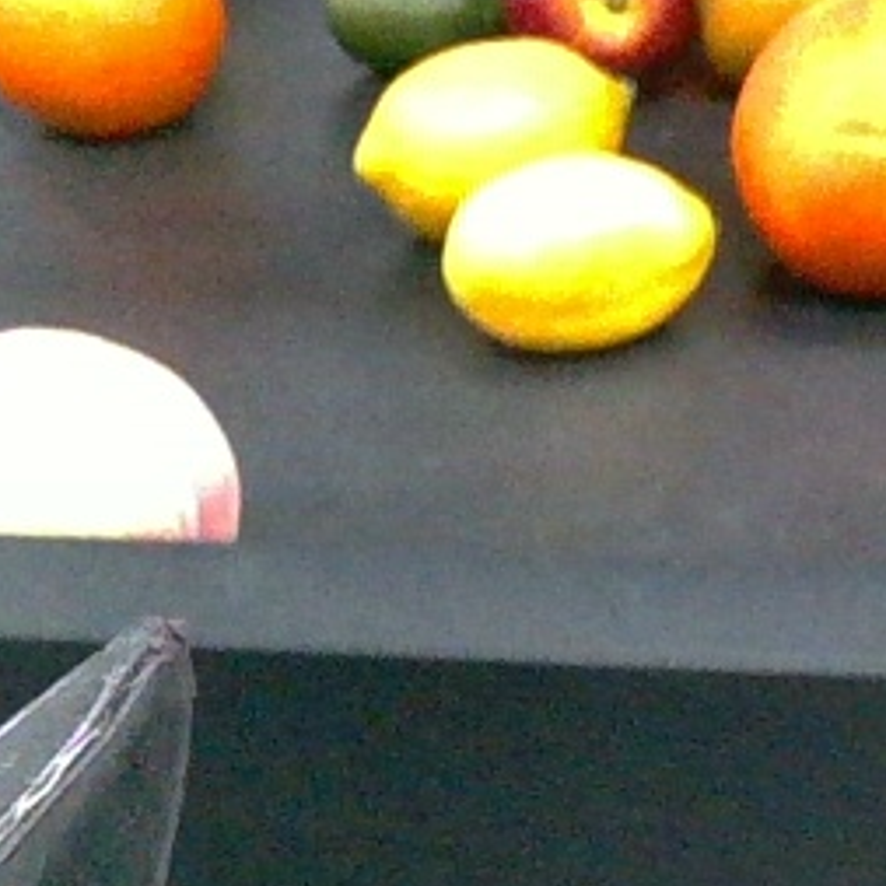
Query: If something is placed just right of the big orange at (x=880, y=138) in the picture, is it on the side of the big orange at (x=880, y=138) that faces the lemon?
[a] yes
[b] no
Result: b
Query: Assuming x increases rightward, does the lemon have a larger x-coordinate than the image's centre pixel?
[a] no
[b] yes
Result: b
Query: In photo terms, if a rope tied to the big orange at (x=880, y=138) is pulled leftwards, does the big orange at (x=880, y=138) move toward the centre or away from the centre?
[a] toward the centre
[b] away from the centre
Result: a
